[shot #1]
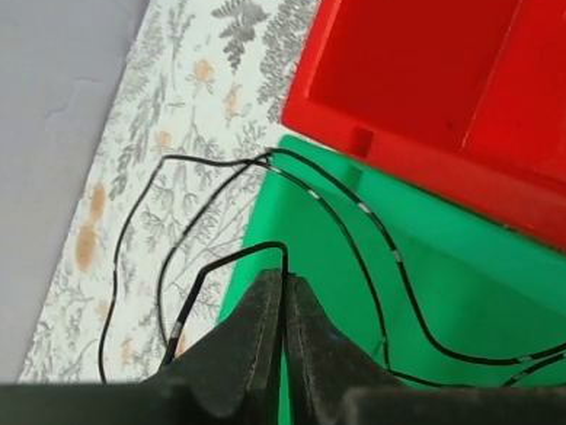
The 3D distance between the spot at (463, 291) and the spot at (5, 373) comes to 501 millimeters.
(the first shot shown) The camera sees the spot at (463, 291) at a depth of 198 millimeters.
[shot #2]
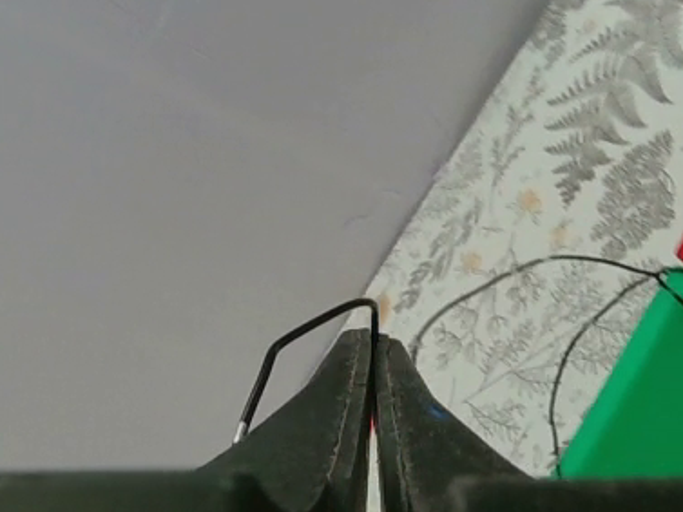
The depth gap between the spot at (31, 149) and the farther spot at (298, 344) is 135 millimeters.
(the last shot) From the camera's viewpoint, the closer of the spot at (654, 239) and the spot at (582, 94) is the spot at (654, 239).
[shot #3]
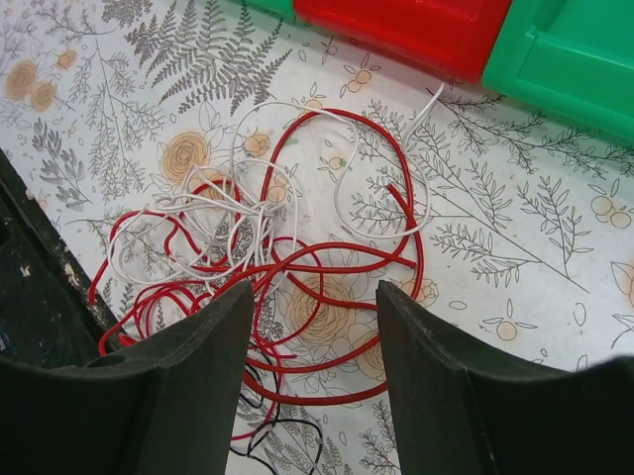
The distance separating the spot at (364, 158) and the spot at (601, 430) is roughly 208 millimeters.
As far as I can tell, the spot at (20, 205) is 329 millimeters from the camera.
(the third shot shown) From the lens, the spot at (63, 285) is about 297 millimeters away.
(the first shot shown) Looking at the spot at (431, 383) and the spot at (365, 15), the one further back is the spot at (431, 383).
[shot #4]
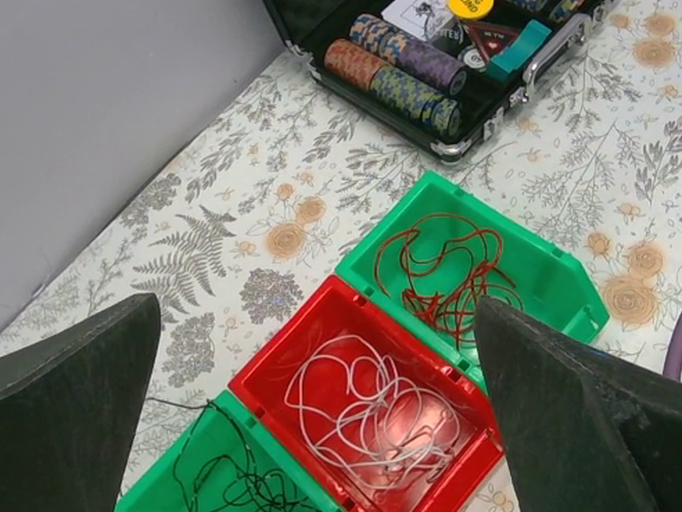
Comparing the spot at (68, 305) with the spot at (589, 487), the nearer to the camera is the spot at (589, 487).
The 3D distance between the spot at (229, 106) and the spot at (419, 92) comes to 234 millimeters.
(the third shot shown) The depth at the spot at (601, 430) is 36 millimeters.
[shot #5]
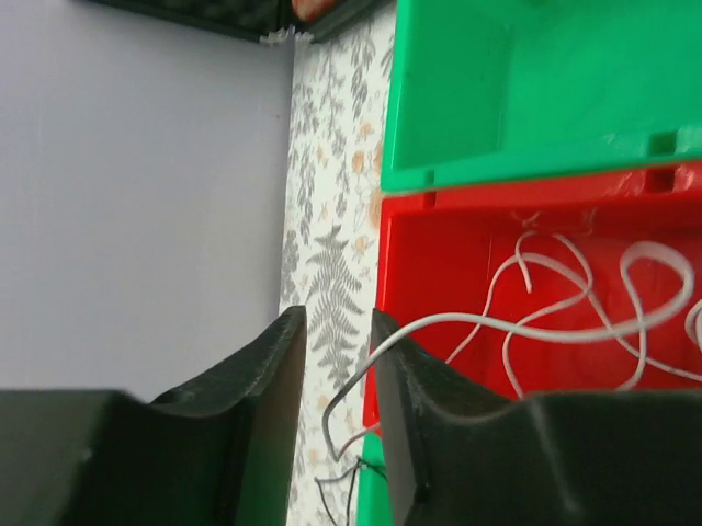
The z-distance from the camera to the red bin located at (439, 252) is 225 millimeters.
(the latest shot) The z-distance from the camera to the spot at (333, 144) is 412 millimeters.
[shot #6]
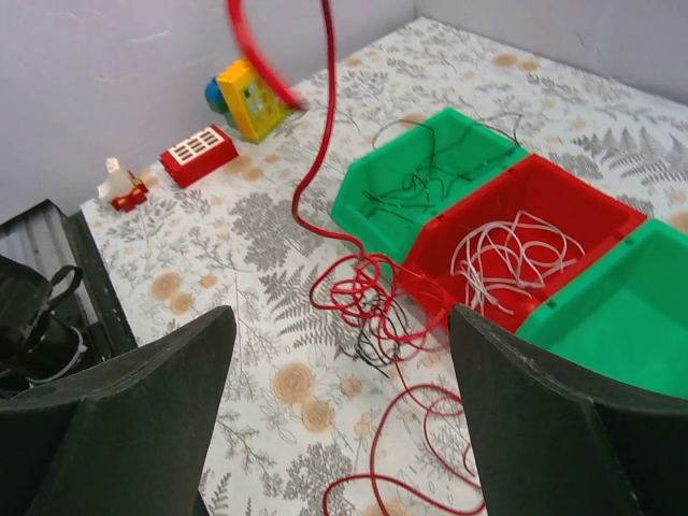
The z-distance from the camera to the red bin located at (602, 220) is 371 millimeters.
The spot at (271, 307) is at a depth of 455 millimeters.
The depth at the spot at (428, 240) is 382 millimeters.
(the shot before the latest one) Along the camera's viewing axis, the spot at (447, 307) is 233 millimeters out.
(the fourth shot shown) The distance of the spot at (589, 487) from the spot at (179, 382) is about 461 millimeters.
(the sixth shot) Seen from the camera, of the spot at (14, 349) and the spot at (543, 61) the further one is the spot at (543, 61).
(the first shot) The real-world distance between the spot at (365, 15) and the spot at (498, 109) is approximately 63 millimeters.
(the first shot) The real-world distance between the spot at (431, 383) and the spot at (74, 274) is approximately 356 millimeters.
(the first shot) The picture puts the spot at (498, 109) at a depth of 196 millimeters.
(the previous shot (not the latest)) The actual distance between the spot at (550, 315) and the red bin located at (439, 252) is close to 64 millimeters.
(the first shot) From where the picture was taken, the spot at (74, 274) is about 477 millimeters away.
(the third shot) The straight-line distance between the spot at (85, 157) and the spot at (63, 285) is 102 millimeters.
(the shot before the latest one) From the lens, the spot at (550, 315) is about 218 millimeters away.
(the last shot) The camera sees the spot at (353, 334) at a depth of 417 millimeters.
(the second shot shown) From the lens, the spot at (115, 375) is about 563 millimeters away.
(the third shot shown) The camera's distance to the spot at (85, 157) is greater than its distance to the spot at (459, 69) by 114 millimeters.
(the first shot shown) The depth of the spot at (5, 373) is 550 millimeters.
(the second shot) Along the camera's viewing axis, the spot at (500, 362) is 422 millimeters out.
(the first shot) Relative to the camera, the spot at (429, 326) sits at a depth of 205 millimeters.
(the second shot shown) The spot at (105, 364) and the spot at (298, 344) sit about 152 millimeters from each other.
